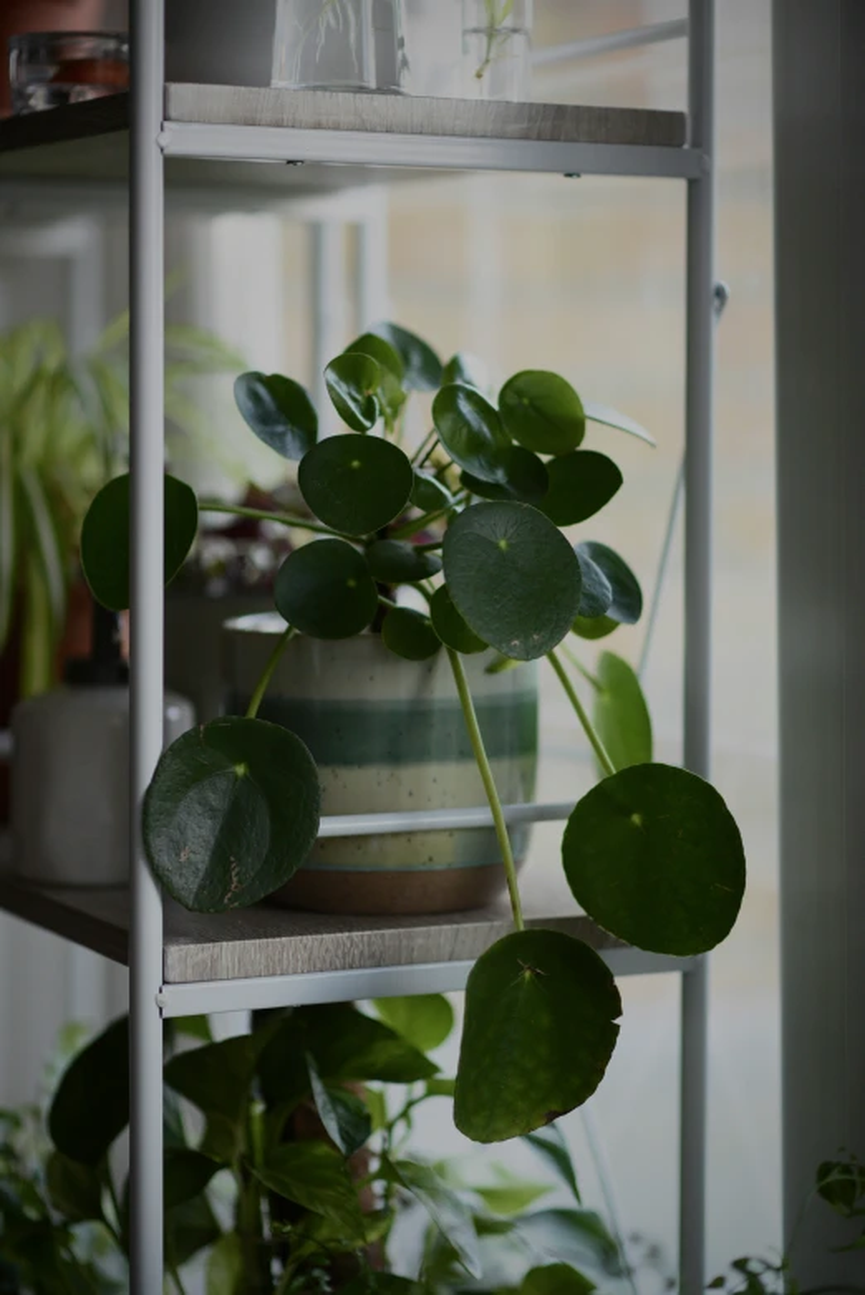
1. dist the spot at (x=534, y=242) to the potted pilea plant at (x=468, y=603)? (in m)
0.58 m
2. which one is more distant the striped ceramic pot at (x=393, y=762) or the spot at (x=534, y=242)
The spot at (x=534, y=242)
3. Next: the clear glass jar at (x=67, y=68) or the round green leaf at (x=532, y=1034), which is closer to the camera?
The round green leaf
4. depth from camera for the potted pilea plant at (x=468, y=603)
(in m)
1.17 m
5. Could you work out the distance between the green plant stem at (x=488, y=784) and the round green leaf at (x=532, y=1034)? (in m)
0.11 m
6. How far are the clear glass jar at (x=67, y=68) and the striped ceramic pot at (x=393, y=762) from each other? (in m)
0.40 m
